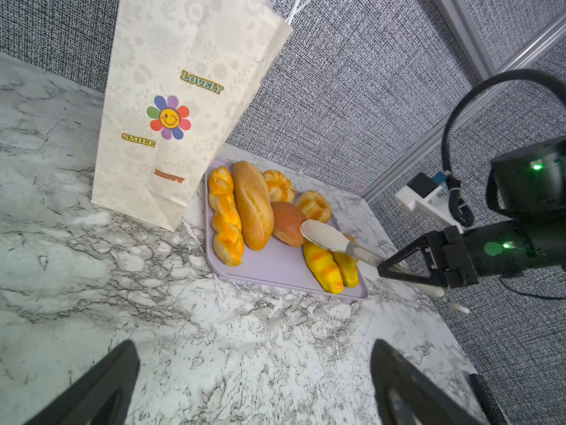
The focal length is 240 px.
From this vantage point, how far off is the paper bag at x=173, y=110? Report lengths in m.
I'd estimate 0.231 meters.
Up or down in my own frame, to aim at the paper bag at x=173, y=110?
Direction: up.
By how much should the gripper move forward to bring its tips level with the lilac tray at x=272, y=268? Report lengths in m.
Approx. 0.272 meters.
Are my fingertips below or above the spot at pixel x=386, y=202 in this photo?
In the photo, the fingertips are below the spot at pixel x=386, y=202.
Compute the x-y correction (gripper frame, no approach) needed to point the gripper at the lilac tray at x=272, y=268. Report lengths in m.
Move 0.042 meters right and 0.172 meters down.
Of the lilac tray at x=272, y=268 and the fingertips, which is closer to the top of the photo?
The lilac tray at x=272, y=268 is nearer the top of the photo than the fingertips.
